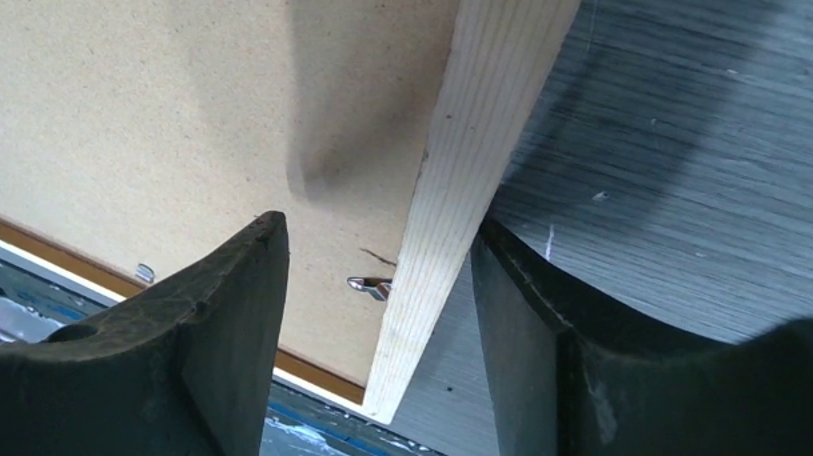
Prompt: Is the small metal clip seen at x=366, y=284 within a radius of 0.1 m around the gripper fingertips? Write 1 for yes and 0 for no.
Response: 1

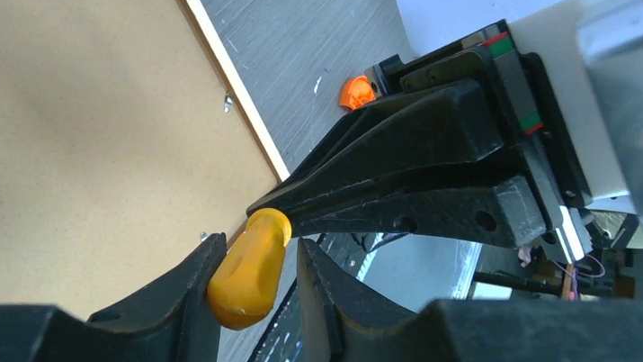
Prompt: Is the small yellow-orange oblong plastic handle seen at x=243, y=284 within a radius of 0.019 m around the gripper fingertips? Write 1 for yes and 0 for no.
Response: 0

